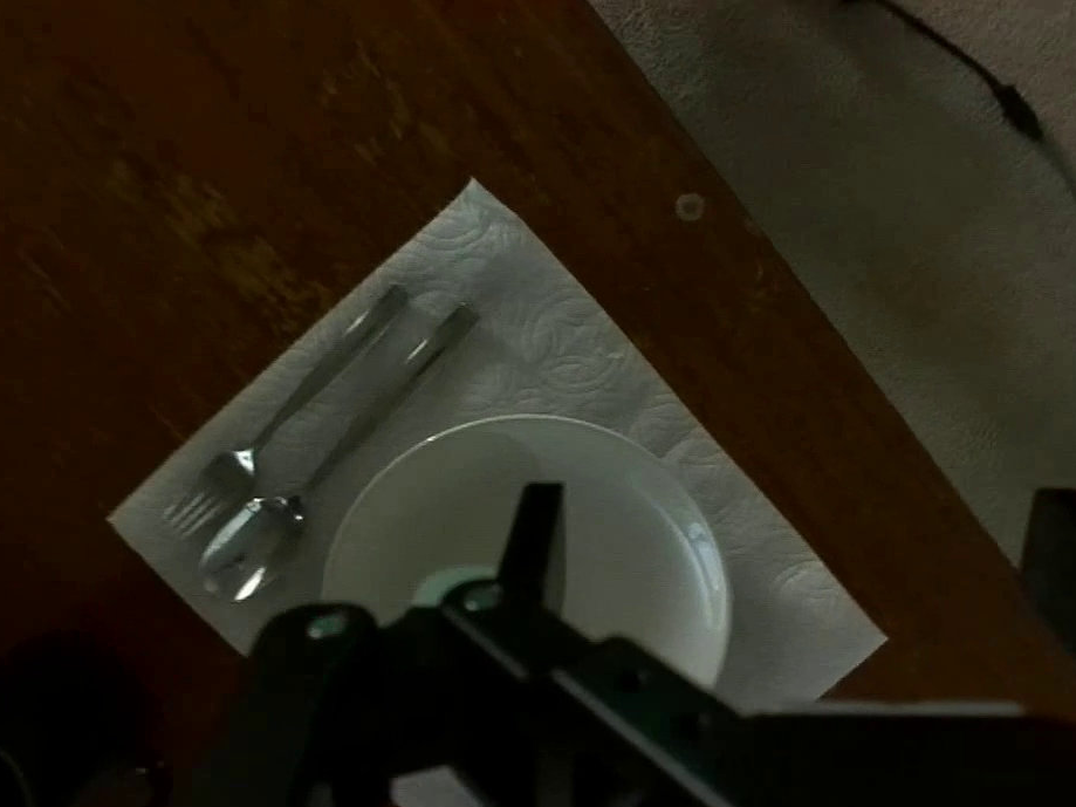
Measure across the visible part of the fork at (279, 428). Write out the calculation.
Actual span ≈ 18.4 cm
Opposite edges: (175, 533), (408, 300)
Apparent span = √((408 - 175)² + (533 - 300)²) = 330 px
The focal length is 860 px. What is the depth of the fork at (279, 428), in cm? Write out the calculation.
Distance from the camera = focal length × actual span / apparent span = 860 × 18.4 / 330 = 48.0 cm
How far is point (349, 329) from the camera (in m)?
0.459
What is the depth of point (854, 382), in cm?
47.7
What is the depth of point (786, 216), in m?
1.204
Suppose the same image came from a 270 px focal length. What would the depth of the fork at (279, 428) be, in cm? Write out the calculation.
Distance from the camera = focal length × actual span / apparent span = 270 × 18.4 / 330 = 15.1 cm
